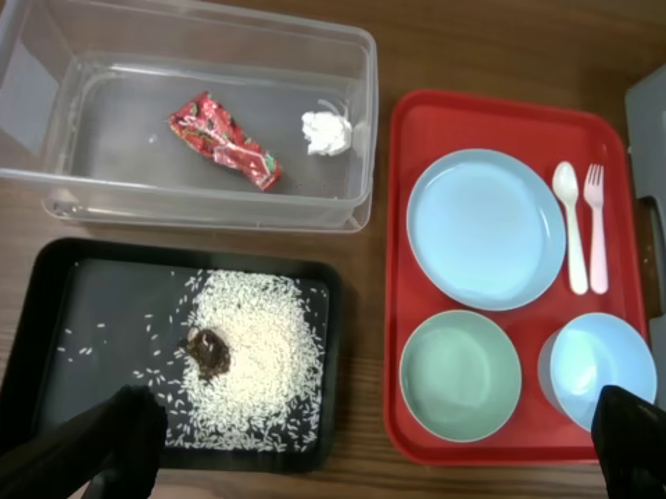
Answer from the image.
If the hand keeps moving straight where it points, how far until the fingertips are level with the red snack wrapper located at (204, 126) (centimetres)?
41.0 cm
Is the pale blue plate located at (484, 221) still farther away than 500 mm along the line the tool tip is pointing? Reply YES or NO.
NO
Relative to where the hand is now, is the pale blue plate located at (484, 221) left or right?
right
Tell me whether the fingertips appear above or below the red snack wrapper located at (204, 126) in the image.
below
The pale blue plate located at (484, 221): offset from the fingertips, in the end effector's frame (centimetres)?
right 11.9 cm, down 12.3 cm, forward 40.4 cm
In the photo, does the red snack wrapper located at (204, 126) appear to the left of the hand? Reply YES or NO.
YES
